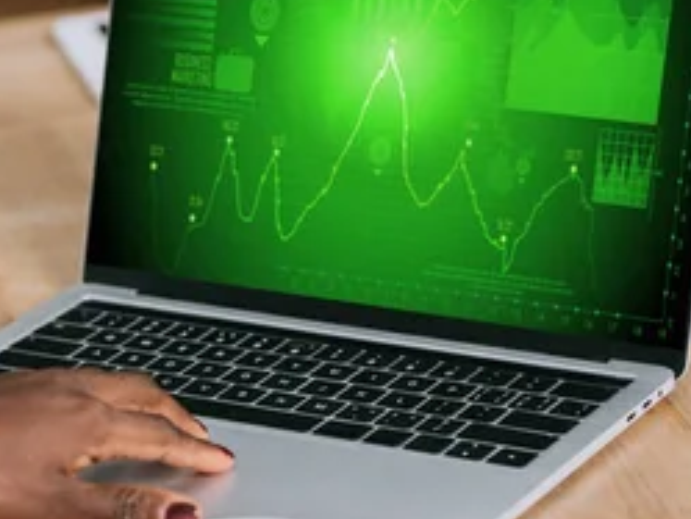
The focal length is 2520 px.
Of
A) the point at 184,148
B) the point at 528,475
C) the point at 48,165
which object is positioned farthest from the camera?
the point at 48,165

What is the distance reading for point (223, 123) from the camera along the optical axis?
144 centimetres

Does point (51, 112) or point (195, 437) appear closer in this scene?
point (195, 437)

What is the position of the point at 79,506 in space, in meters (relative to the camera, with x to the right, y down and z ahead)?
(-0.12, 0.12, 1.17)

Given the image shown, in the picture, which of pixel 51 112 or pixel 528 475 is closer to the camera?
pixel 528 475

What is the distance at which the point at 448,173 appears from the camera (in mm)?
1391

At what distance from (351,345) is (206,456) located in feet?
0.59

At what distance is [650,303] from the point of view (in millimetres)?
1342

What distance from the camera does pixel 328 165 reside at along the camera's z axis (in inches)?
55.9

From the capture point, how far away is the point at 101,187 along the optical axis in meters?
1.47

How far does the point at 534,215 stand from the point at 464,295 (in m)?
0.06

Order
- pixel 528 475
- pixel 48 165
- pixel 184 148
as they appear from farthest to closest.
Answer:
pixel 48 165, pixel 184 148, pixel 528 475

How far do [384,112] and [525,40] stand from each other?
0.09 meters

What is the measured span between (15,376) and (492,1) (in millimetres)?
340

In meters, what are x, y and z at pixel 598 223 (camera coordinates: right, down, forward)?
(0.13, -0.02, 1.35)

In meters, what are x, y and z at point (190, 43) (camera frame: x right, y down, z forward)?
(-0.09, -0.12, 1.45)

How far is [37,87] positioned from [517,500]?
0.77 metres

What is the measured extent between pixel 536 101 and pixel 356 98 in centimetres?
11

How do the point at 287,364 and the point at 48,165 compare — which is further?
the point at 48,165

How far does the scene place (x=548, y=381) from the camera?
133 centimetres

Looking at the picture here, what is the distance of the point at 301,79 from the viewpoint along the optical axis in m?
1.42

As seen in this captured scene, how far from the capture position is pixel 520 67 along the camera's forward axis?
137cm

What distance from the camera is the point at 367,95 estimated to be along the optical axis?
55.5 inches
